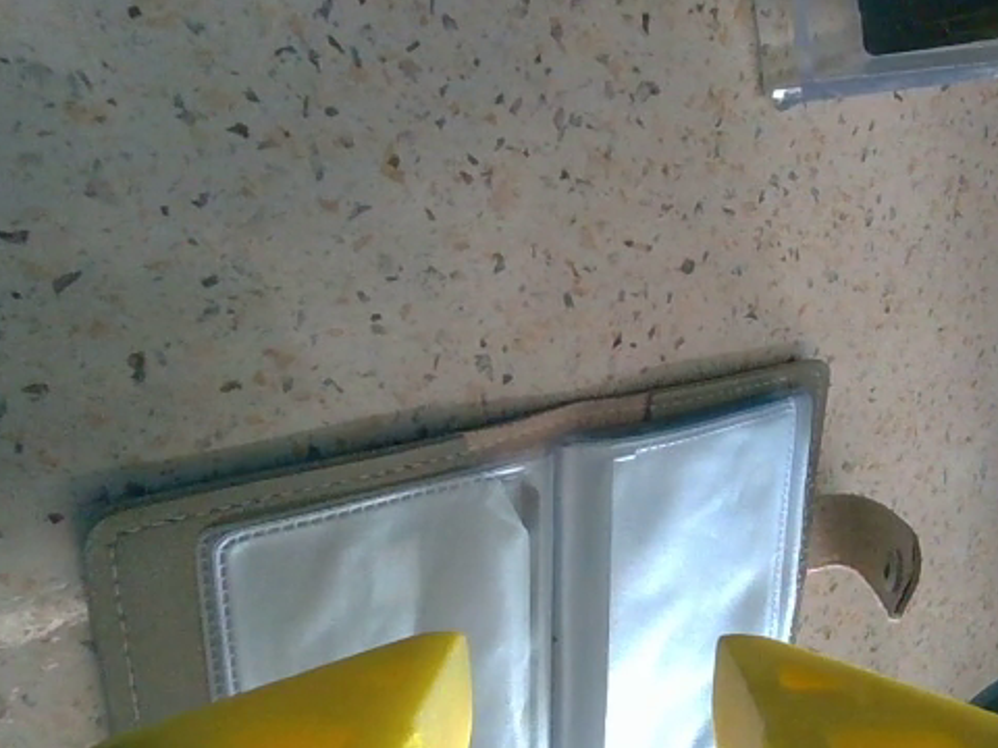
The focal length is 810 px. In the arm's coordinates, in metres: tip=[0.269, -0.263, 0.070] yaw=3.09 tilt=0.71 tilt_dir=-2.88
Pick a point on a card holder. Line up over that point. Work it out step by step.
Card holder: pixel (674, 566)
Going straight down, the gripper lands at: (398, 524)
Gap right in the image ≈ 0.057 m
Gap up in the image ≈ -0.024 m
Image right, in the arm's axes = (cos(yaw), sin(yaw)) = (cos(3.09), sin(3.09)) = (-0.999, 0.052)
Image up, in the arm's axes = (-sin(yaw), cos(yaw)) = (-0.052, -0.999)
Move = gap right × image right + gap up × image up = 0.057 × (-0.999, 0.052) + (-0.024) × (-0.052, -0.999) = (-0.056, 0.027) m
Target = tip + move = (0.269, -0.263) + (-0.056, 0.027) = (0.213, -0.236) m
Distance to move = √((-0.056)² + 0.027²) = 0.062 m
Lined up already (within 0.02 m)? 0.062 ≥ 0.02, so no
